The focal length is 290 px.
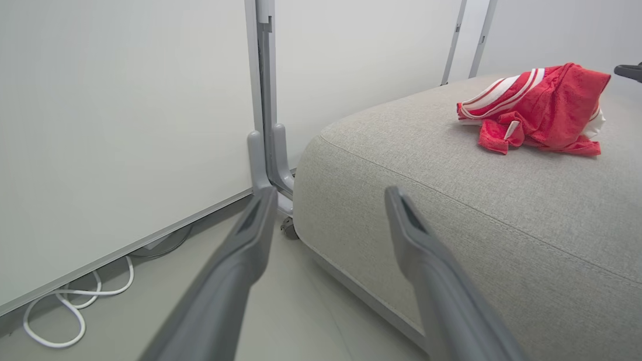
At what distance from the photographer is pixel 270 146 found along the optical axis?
803 mm

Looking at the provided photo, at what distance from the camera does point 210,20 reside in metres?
0.550

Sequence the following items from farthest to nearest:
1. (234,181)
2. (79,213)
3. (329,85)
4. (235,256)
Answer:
(329,85) → (234,181) → (79,213) → (235,256)

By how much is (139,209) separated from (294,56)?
0.496 meters

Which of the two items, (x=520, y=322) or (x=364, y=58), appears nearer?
(x=520, y=322)

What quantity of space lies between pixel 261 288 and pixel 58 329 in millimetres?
371

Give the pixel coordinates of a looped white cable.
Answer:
(76, 309)

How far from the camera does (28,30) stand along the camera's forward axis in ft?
1.255

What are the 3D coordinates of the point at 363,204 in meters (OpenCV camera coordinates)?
(0.064, 0.035, 0.419)

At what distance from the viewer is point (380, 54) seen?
0.966 meters

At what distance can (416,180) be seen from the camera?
0.373m

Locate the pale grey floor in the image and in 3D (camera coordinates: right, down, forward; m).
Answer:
[315,334], at (-0.009, 0.289, 0.538)

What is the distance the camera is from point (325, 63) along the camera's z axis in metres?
0.809

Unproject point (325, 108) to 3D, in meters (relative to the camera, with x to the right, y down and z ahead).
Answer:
(0.017, -0.226, 0.888)

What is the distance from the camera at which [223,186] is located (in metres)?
0.731

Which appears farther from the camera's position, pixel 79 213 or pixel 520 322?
pixel 79 213

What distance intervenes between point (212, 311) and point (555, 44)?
4.768 feet

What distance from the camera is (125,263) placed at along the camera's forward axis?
0.665 m

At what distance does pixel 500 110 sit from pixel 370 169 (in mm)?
209
